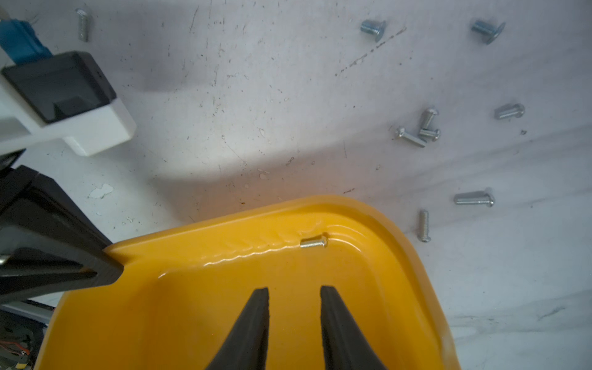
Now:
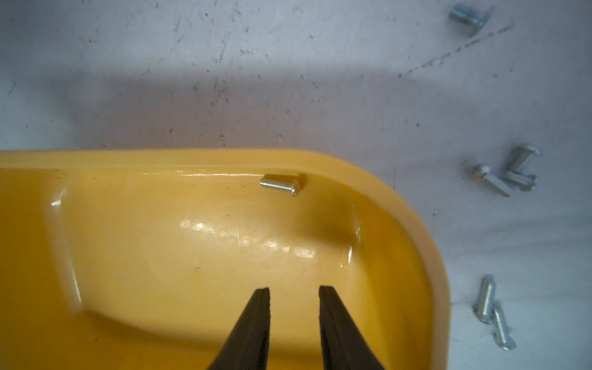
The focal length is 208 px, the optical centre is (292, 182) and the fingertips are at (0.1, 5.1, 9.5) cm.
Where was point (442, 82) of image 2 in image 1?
[365, 74]
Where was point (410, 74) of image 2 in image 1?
[343, 72]
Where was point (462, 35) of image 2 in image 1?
[371, 41]
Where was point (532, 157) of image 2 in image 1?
[434, 116]
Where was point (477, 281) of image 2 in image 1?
[416, 214]
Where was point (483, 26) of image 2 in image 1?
[383, 33]
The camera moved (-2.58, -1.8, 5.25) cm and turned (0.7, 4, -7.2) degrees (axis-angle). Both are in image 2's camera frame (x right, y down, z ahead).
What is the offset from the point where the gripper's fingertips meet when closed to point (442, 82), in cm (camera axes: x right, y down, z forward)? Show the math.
Same point in image 1: (365, 74)
Lens distortion: small
Without the rotation = (365, 74) rotated by (-0.7, -4, 7.2) degrees = (361, 88)
Parallax in x = 361 - 442 = -81 px
Pixels from centre = 361 - 292 = 69 px
Depth = (focal length * move right - pixels from centre * move ahead) / parallax = (208 * (-2.58) - 69 * 5.25) / (-81) = (-536.64 - 362.25) / (-81) = -898.89 / (-81) = 11.1 cm
Right of the camera ≈ 8.0 cm
Down from the camera ≈ -4.9 cm
Offset = (right, down, depth) - fingertips = (8.0, -4.9, 11.1) - (0.1, 5.1, 9.5) = (7.9, -10.0, 1.6) cm
Is that point where the fingertips would close? no
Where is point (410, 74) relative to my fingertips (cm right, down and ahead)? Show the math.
Same point in image 1: (343, 72)
Lens distortion: small
Without the rotation = (343, 72) rotated by (-0.7, -4, 7.2) degrees = (340, 83)
Parallax in x = 340 - 410 = -70 px
Pixels from centre = 340 - 292 = 48 px
Depth = (focal length * move right - pixels from centre * move ahead) / parallax = (208 * (-2.58) - 48 * 5.25) / (-70) = (-536.64 - 252) / (-70) = -788.64 / (-70) = 11.3 cm
Right of the camera ≈ 6.5 cm
Down from the camera ≈ -5.5 cm
Offset = (right, down, depth) - fingertips = (6.5, -5.5, 11.3) - (0.1, 5.1, 9.5) = (6.4, -10.6, 1.8) cm
Is that point where the fingertips would close? no
